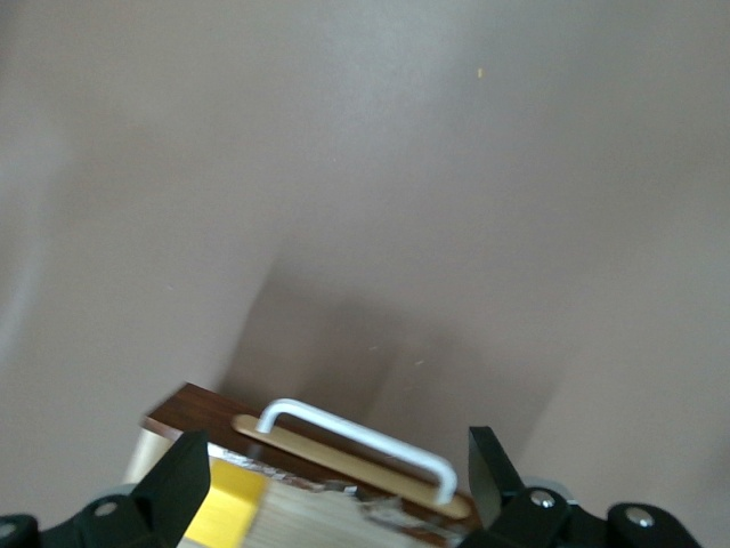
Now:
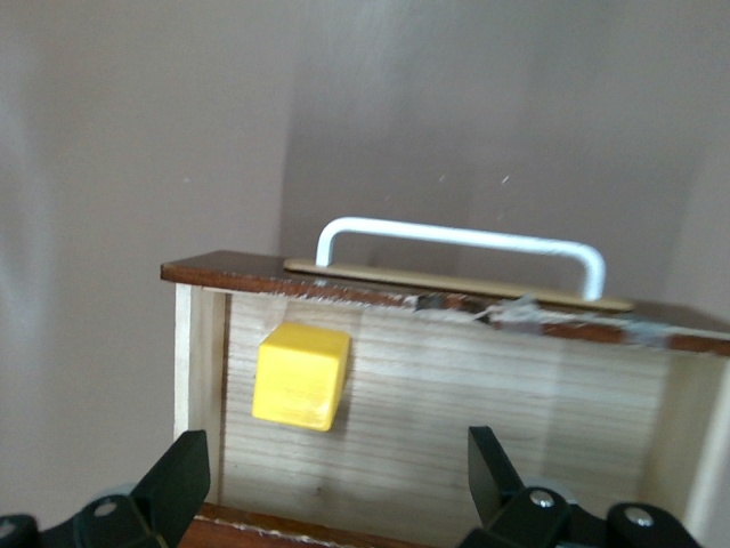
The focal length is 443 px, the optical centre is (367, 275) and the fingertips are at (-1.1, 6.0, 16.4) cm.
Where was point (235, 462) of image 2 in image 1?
out of view
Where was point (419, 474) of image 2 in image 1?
out of view
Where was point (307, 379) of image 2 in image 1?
[229, 515]
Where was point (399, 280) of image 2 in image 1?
[313, 459]
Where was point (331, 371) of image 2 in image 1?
[246, 509]
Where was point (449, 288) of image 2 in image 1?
[347, 473]
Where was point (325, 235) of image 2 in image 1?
[270, 411]
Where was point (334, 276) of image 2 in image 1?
[267, 445]
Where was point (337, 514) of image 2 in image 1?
out of view
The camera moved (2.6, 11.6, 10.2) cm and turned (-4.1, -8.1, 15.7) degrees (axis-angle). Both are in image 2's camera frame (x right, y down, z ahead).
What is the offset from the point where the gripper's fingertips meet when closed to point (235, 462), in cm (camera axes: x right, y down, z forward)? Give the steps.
Match in image 1: out of view, so can't triangulate
Depth ~ 33.3 cm
Right of the camera ~ -10.0 cm
Down from the camera ~ 14.2 cm
From the fingertips = (right, down, depth) - fingertips = (-10.0, 14.2, 33.3) - (-1.1, 6.0, 16.4) = (-8.9, 8.2, 16.9) cm
If I closed now, would that point be between the fingertips? no
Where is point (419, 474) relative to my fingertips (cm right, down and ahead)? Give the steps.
Match in image 1: out of view, so can't triangulate
Depth ~ 32.4 cm
Right of the camera = (x - centre x) * depth / focal length = (419 - 367) * 32.4 / 443 = 3.8 cm
Down from the camera = (y - centre y) * depth / focal length = (474 - 275) * 32.4 / 443 = 14.6 cm
From the fingertips = (right, down, depth) - fingertips = (3.8, 14.6, 32.4) - (-1.1, 6.0, 16.4) = (4.9, 8.6, 16.0) cm
If I closed now, would that point be between the fingertips? no
